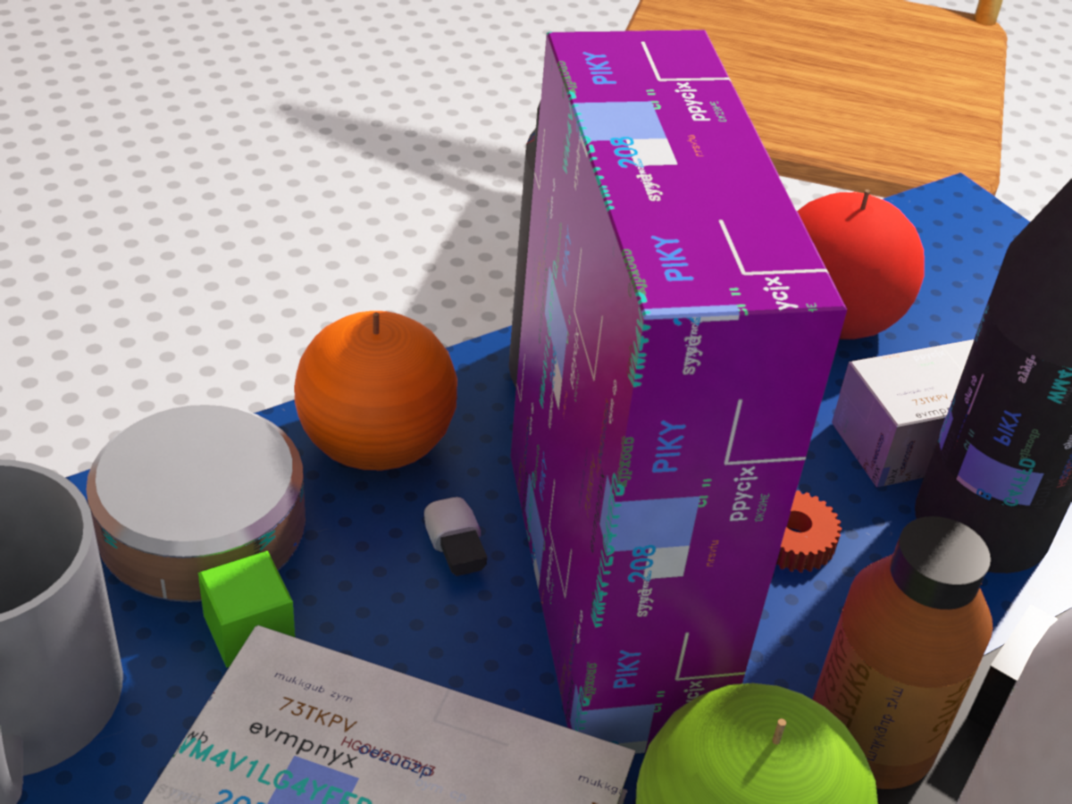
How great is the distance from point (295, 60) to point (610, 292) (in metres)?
2.159

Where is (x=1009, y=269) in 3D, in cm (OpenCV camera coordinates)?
(17.8, -5.0, 53.6)

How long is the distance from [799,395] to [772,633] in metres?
0.189

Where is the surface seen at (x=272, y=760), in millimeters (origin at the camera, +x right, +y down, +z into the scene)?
(-90, 122, 485)

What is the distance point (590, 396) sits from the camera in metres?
0.459

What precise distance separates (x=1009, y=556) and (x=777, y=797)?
21.4 centimetres

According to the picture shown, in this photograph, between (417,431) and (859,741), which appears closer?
(859,741)

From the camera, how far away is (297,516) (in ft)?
1.890

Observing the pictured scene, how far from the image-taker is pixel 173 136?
7.410ft

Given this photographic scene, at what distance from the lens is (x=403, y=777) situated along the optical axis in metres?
0.484

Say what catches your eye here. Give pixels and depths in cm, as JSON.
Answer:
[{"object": "box", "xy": [659, 374], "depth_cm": 39.8}, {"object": "bottle", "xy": [909, 648], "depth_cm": 47.6}]

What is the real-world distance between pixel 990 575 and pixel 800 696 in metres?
0.172

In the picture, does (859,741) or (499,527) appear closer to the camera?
(859,741)

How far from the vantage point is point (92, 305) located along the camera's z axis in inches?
76.29

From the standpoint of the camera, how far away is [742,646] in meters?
0.493

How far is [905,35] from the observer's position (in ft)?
5.579

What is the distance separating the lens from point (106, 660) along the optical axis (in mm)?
509
